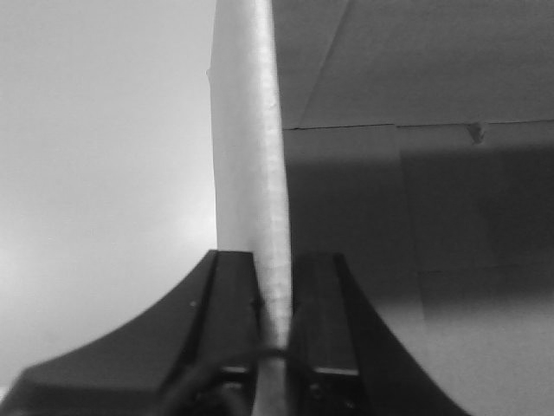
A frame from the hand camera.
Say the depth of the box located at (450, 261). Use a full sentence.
The z-distance from the camera to the box located at (450, 261) is 0.348 m.
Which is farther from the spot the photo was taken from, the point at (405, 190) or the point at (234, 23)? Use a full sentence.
Between the point at (405, 190) and the point at (234, 23), the one lying at greater depth is the point at (405, 190).
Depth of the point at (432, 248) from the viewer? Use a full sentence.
The camera sees the point at (432, 248) at a depth of 0.349 m.
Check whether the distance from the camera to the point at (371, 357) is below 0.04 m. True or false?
false
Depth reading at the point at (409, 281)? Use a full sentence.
The z-distance from the camera to the point at (409, 281) is 0.342 m.
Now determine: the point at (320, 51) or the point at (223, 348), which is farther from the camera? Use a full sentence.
In this photo, of the point at (320, 51) and the point at (223, 348), the more distant one is the point at (320, 51).
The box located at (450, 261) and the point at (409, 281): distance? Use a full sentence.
As the crow flies, the box located at (450, 261) to the point at (409, 281) is 0.039 m.
